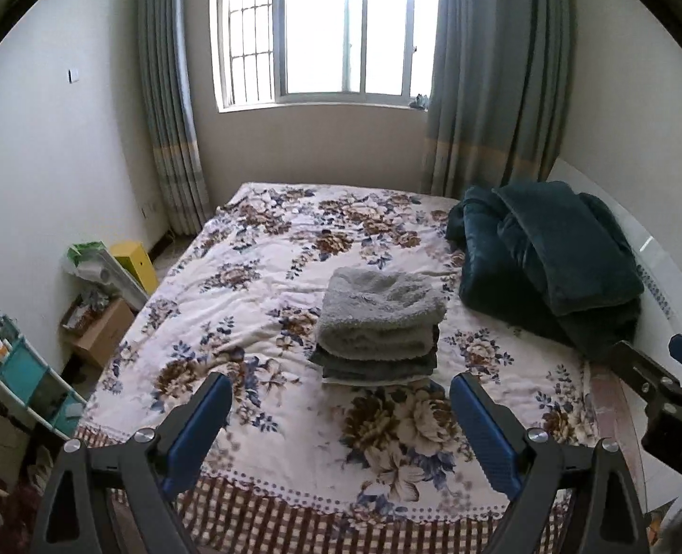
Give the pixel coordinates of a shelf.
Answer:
[24,383]

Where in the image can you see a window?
(328,37)

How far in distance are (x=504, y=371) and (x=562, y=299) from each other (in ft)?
0.991

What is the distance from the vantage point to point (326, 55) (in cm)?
154.1

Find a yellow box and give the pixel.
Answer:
[136, 264]

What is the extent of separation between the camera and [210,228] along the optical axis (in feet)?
4.642

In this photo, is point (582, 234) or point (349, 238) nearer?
point (582, 234)

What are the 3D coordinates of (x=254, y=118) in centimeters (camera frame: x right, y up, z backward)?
(-59.4, 109.9, -172.0)

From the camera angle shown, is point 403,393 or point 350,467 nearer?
point 350,467

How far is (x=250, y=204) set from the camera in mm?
1571

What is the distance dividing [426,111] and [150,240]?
7.341ft

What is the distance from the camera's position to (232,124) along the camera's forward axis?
5.757 ft

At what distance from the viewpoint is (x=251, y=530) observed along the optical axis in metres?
0.430

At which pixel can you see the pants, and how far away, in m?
[380,319], 0.608 m

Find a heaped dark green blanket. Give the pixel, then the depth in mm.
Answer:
(550, 259), 795 mm

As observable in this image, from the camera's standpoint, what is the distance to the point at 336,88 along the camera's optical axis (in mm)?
1703

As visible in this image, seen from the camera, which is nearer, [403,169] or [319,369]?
[319,369]

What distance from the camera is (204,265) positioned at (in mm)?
1160

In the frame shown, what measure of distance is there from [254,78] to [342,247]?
1.574 meters

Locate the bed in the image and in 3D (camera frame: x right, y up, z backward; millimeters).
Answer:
(261, 274), at (-311, 12, -1107)

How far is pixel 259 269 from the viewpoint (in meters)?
1.130

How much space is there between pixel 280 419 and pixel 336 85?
198.1 cm

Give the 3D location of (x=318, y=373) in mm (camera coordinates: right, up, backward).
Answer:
(-63, -272, -782)
